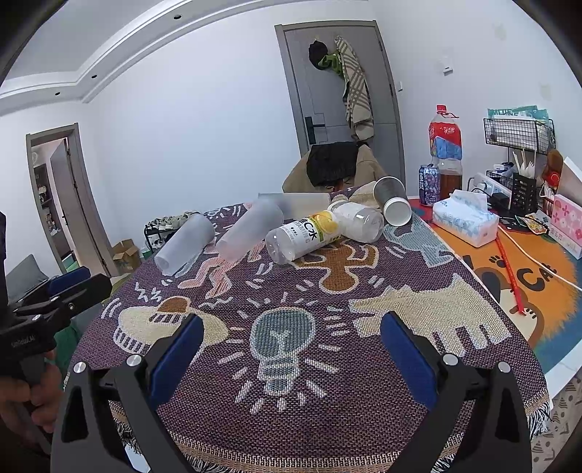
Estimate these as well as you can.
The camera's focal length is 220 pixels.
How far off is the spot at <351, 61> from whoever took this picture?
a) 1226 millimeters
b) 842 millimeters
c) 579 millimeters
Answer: a
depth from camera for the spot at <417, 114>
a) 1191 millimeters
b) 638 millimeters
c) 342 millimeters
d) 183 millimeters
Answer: a
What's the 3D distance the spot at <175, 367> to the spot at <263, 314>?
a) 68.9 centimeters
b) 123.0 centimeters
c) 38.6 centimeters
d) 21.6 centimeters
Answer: d
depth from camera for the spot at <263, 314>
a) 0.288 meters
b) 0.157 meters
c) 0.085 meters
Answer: a
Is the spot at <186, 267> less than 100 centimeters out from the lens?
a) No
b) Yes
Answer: b
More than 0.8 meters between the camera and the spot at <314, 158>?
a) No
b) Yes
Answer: b
